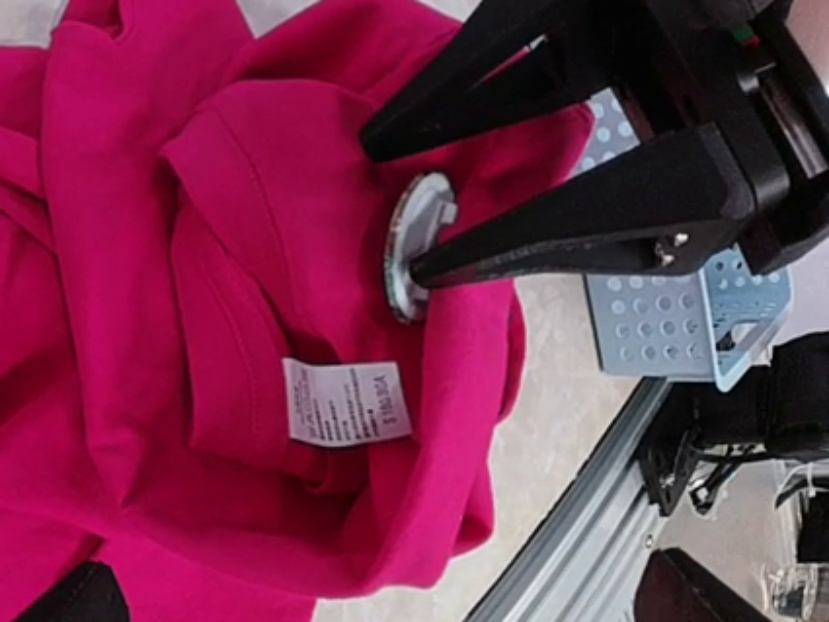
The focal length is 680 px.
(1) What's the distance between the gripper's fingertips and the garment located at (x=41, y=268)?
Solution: Approx. 15.5 cm
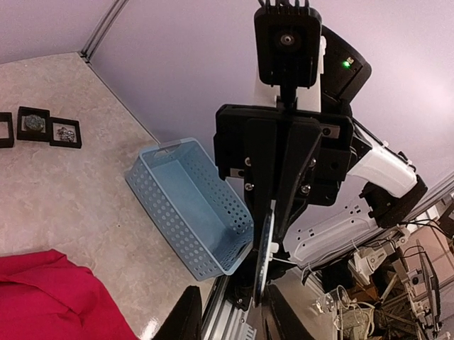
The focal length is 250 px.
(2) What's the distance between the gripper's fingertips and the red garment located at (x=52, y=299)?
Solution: Approx. 24.4 cm
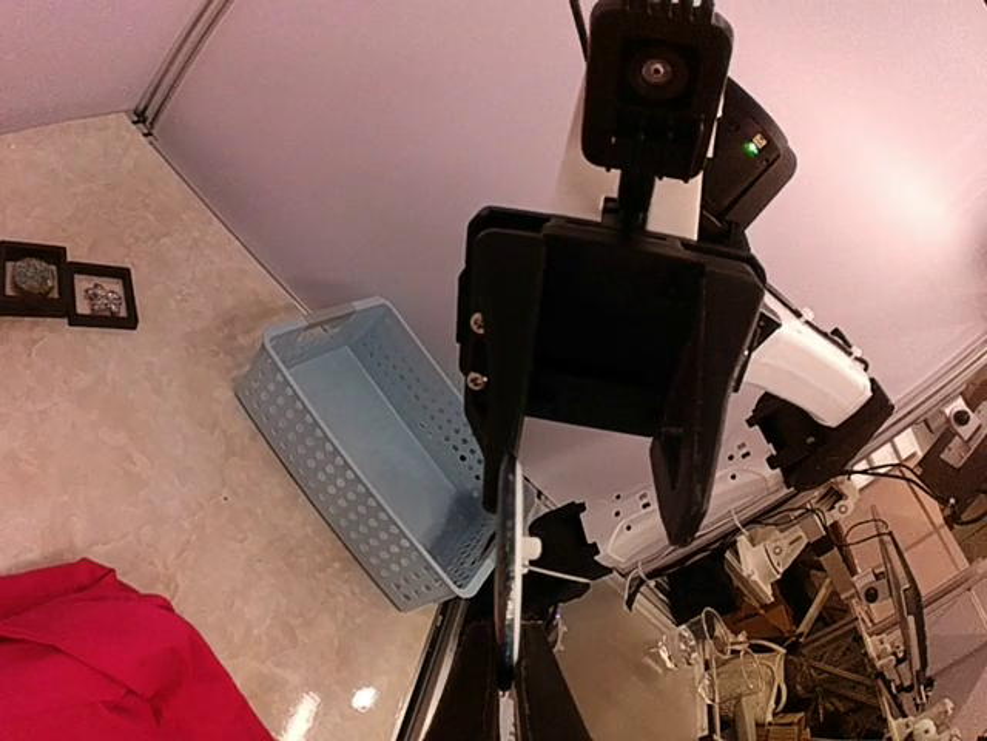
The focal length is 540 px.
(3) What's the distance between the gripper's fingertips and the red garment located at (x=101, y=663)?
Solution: Approx. 24.9 cm
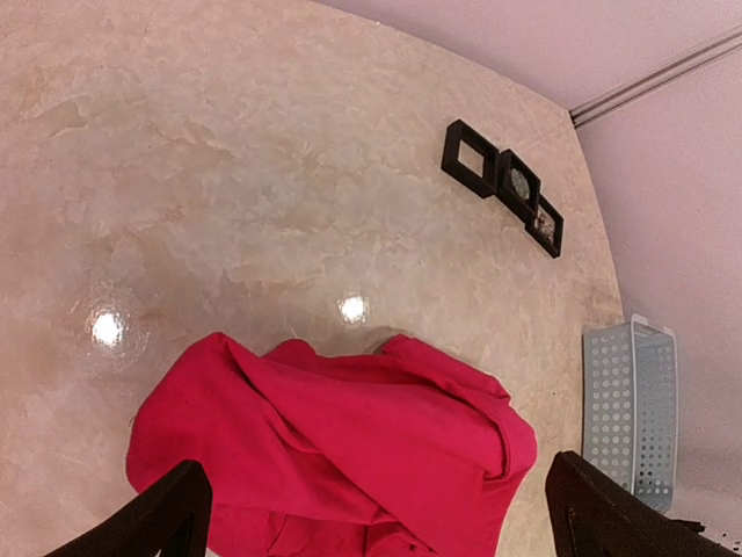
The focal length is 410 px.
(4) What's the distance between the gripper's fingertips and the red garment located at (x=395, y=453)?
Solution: Approx. 15.0 cm
